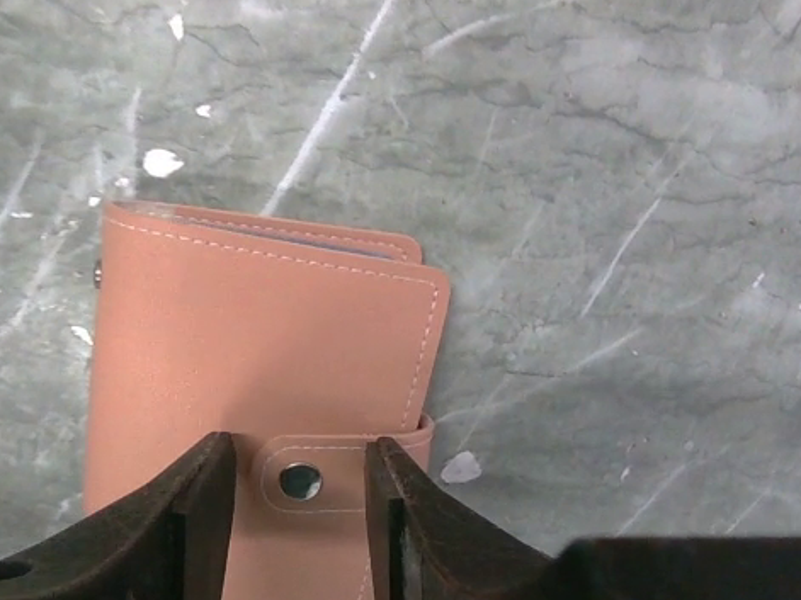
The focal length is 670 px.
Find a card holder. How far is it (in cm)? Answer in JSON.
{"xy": [288, 335], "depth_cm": 14.5}
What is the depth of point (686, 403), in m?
0.169
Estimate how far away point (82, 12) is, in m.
0.143
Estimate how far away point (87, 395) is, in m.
0.171
